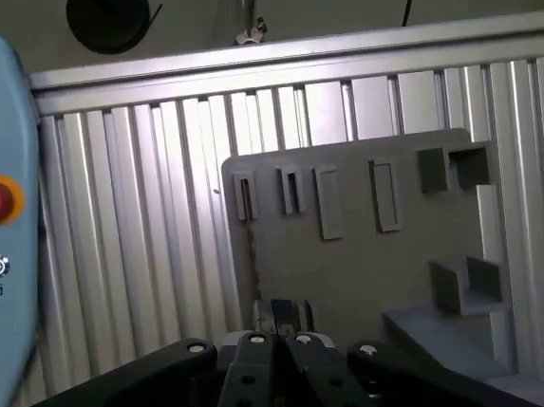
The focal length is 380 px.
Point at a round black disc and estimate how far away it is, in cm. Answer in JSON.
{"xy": [108, 4], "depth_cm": 107.0}
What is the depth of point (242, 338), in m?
0.119
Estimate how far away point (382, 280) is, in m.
0.309
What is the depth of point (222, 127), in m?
0.309
